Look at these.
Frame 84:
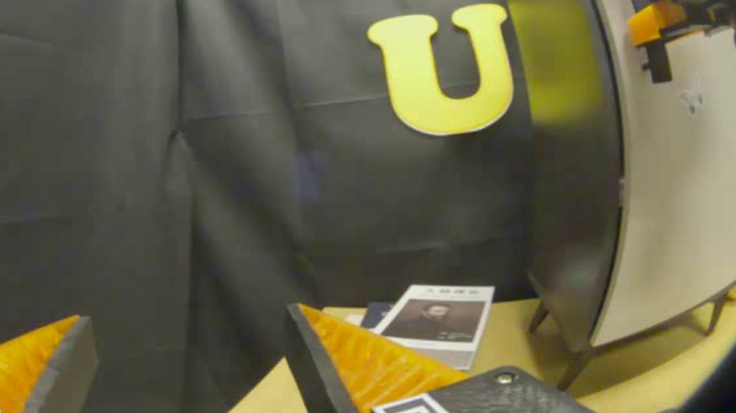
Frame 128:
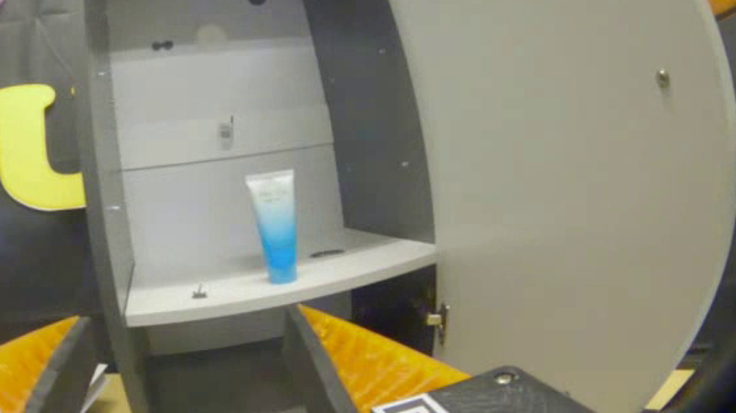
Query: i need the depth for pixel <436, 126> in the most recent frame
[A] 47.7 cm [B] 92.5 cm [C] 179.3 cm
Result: A
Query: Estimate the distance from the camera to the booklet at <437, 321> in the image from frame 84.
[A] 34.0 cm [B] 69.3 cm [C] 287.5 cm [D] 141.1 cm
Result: B
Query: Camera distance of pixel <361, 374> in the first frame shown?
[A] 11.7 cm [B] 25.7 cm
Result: A
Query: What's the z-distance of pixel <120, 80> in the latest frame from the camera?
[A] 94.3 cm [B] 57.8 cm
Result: B
